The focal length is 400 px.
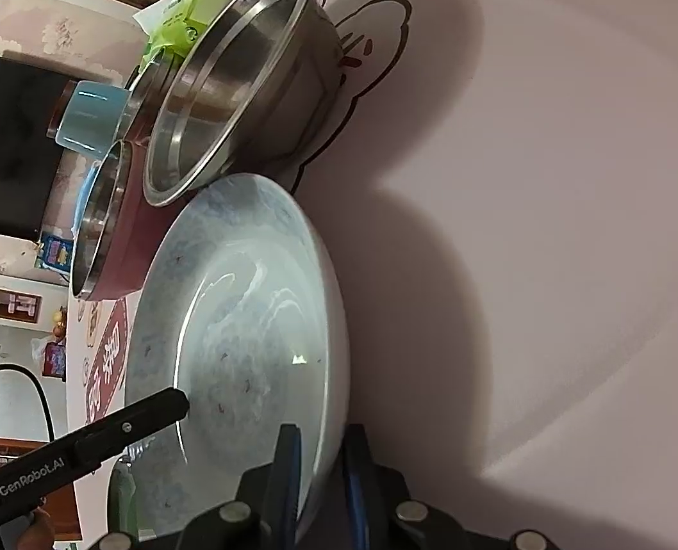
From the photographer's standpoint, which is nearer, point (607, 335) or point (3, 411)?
point (607, 335)

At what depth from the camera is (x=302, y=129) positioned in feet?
0.598

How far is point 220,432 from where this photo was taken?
16.4cm

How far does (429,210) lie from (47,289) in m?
2.847

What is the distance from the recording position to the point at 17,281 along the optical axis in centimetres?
199.6

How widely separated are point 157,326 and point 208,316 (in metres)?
0.039

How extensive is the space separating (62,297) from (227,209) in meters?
2.767

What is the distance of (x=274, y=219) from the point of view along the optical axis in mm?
162

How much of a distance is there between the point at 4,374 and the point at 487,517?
4.187 m

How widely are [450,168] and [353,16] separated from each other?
136mm

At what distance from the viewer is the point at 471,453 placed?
0.318 feet

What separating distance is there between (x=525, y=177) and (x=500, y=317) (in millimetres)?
44

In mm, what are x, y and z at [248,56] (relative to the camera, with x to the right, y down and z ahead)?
(-54, -141, 216)

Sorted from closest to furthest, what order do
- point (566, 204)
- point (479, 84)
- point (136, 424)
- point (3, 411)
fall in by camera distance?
point (566, 204), point (479, 84), point (136, 424), point (3, 411)

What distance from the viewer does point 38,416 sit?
2.642 meters

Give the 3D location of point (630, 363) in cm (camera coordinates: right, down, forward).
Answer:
(7.2, 1.8, 7.5)

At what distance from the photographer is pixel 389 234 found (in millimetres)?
138

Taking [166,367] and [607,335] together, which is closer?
[607,335]

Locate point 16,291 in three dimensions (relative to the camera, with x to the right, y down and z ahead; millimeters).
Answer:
(-2194, 22, 2015)

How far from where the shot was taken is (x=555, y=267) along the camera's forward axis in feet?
0.312

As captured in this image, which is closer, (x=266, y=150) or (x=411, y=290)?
(x=411, y=290)

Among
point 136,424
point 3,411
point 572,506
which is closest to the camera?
point 572,506

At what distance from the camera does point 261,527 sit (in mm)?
66
